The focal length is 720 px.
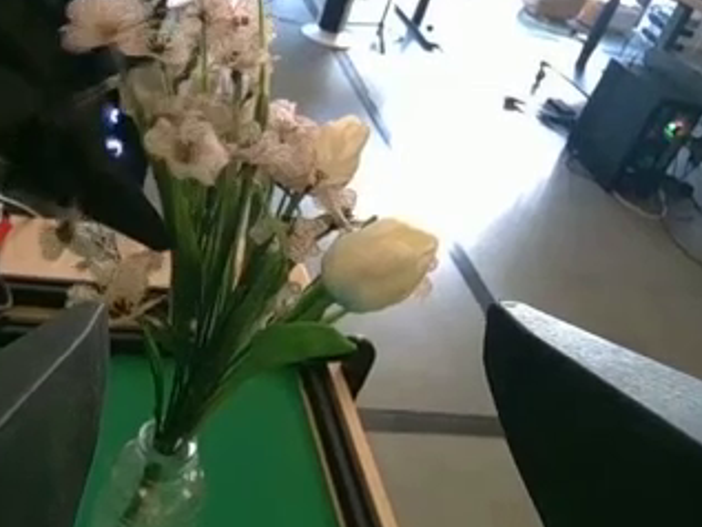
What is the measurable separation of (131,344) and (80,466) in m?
0.546

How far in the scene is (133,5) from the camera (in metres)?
0.289

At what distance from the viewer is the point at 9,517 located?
6.6cm

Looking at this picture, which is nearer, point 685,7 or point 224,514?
point 224,514

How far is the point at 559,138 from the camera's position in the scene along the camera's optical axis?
150.51 inches

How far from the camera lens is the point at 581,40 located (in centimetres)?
485.9

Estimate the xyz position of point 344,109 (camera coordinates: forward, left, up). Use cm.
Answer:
(330.0, 3.9, 70.8)

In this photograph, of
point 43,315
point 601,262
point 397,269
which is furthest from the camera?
point 601,262

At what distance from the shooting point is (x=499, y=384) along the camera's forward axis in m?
0.112

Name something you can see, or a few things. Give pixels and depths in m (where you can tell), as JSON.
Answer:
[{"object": "white tulip", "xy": [382, 264], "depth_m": 0.278}, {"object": "white blossom sprays", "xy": [209, 116], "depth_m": 0.300}, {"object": "small clear glass vase", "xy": [145, 517]}]

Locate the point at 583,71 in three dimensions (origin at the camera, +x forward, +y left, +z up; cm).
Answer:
(439.9, -134.8, 113.5)

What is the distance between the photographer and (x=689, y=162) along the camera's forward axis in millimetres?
3557

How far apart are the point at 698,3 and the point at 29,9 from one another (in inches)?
146.02

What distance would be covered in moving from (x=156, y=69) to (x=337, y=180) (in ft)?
0.307

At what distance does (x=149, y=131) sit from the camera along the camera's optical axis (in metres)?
0.292

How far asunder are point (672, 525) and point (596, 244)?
3.066 metres

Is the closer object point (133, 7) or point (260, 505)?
point (133, 7)

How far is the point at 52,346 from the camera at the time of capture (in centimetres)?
8.4
